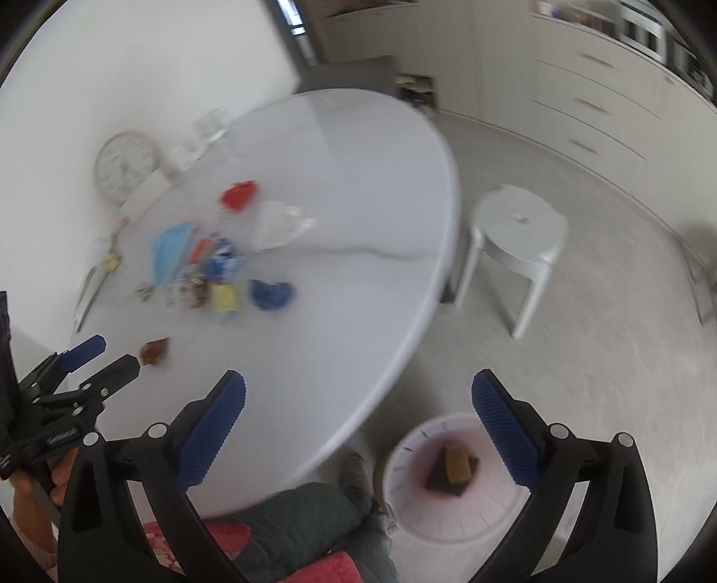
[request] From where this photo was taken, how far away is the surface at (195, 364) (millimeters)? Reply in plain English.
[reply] From the viewpoint of this photo, the surface at (195, 364) is 340 mm away.
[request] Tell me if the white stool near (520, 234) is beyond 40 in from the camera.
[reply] No.
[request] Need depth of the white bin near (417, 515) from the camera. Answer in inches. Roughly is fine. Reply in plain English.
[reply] The depth of the white bin near (417, 515) is 16 in.
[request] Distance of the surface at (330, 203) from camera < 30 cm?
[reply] No.
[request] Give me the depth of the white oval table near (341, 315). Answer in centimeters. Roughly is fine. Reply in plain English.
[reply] Looking through the camera, the white oval table near (341, 315) is about 31 cm away.
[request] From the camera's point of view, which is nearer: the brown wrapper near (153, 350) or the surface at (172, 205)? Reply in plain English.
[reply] Of the brown wrapper near (153, 350) and the surface at (172, 205), the camera is closer to the brown wrapper near (153, 350).
